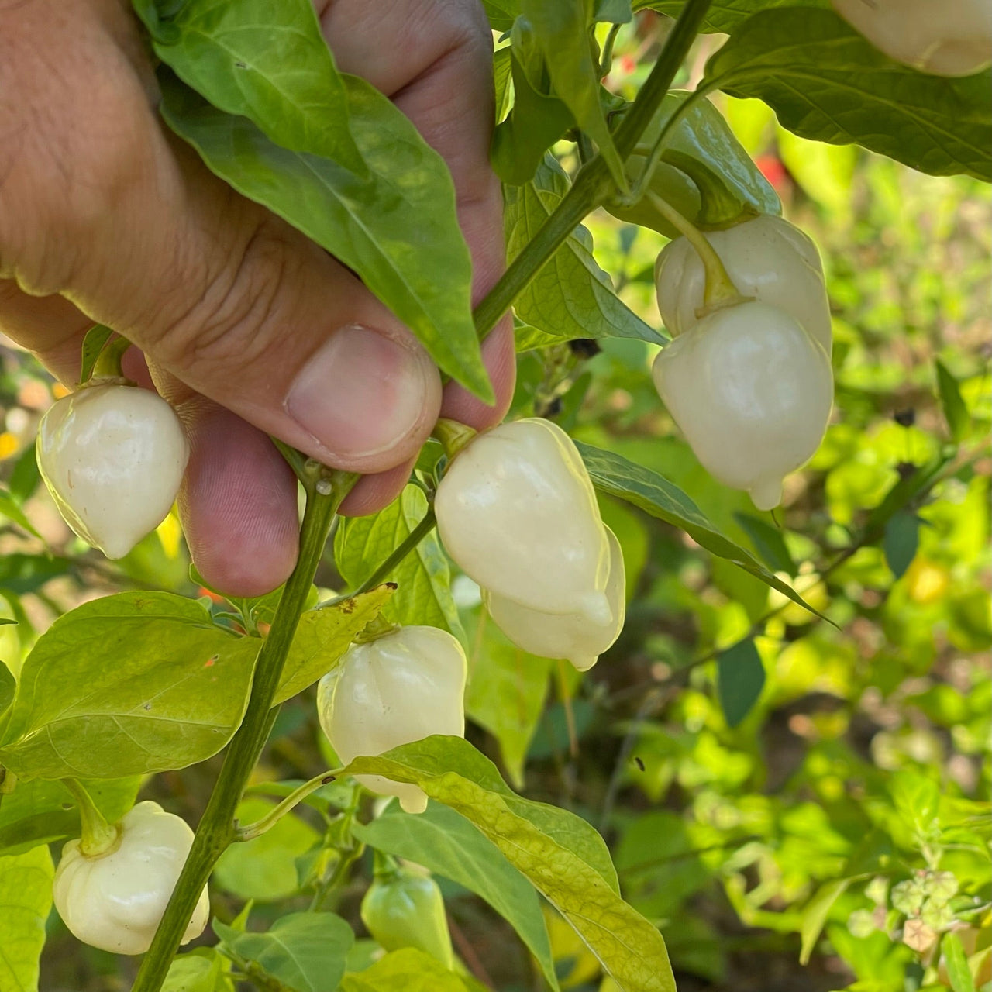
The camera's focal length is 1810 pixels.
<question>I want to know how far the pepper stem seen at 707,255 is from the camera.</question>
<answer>Around 258 millimetres</answer>
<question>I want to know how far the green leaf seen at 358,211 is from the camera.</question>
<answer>Around 233 millimetres</answer>
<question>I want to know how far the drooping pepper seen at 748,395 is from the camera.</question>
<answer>Around 249 millimetres</answer>
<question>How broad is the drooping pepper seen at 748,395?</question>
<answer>Around 28 millimetres</answer>
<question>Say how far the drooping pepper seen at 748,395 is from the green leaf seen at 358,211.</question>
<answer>Around 59 millimetres</answer>
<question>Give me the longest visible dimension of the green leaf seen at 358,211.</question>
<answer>Around 59 millimetres</answer>
